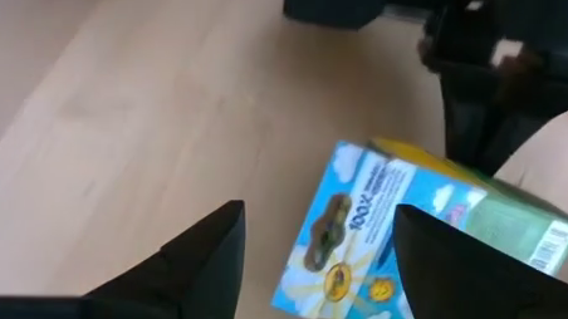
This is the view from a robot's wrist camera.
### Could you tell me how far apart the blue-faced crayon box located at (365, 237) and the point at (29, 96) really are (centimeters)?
15.3 centimeters

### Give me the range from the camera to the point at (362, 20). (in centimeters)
17.6 centimeters

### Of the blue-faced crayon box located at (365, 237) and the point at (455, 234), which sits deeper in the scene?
The blue-faced crayon box located at (365, 237)

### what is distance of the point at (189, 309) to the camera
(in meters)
0.062 meters

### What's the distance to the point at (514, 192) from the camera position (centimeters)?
18.2 centimeters

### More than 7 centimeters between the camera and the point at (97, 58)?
Yes

